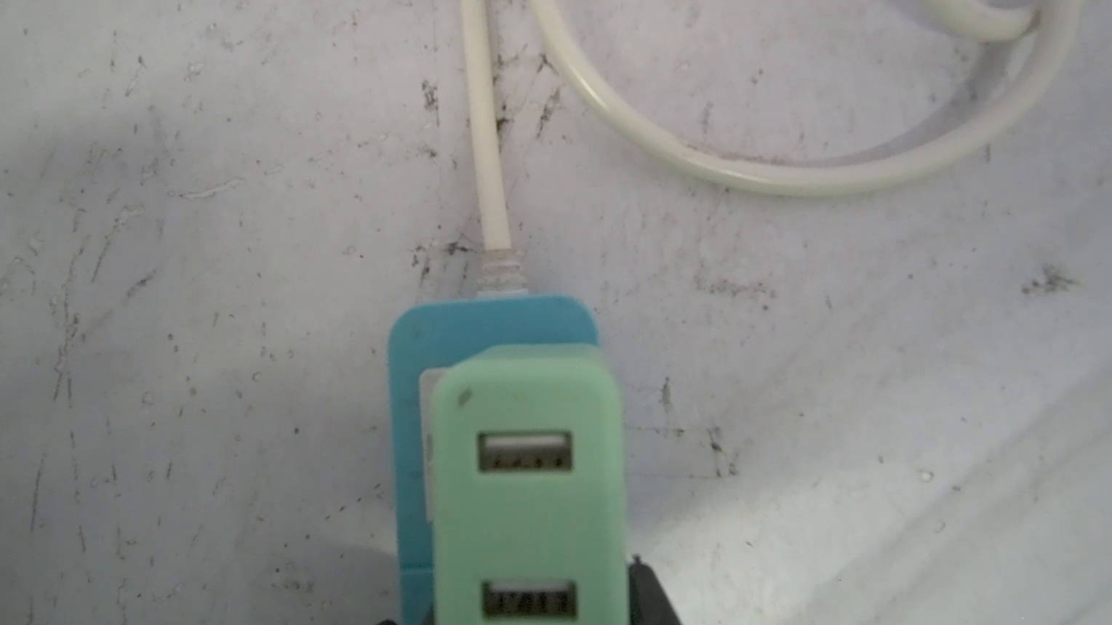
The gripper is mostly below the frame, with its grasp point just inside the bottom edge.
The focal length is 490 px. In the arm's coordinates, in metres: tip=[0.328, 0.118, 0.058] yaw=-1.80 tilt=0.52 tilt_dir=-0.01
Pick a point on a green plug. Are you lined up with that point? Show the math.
Green plug: pixel (531, 606)
Where the gripper would land: (537, 592)
Gap right in the image ≈ 0.003 m
Gap up in the image ≈ 0.014 m (measured parallel to the ground, though from here the point appears below the landing spot)
Image right, in the arm's axes = (cos(yaw), sin(yaw)) = (cos(-1.80), sin(-1.80)) = (-0.227, -0.974)
Image up, in the arm's axes = (-sin(yaw), cos(yaw)) = (0.974, -0.227)
Move = gap right · image right + gap up · image up = 0.003 · (-0.227, -0.974) + 0.014 · (0.974, -0.227) = (0.013, -0.006) m
Goal = tip + move = (0.328, 0.118) + (0.013, -0.006) = (0.341, 0.112) m
Distance to move = √(0.013² + (-0.006)²) = 0.014 m
Lined up (within 0.02 m)? 0.014 < 0.02, so yes
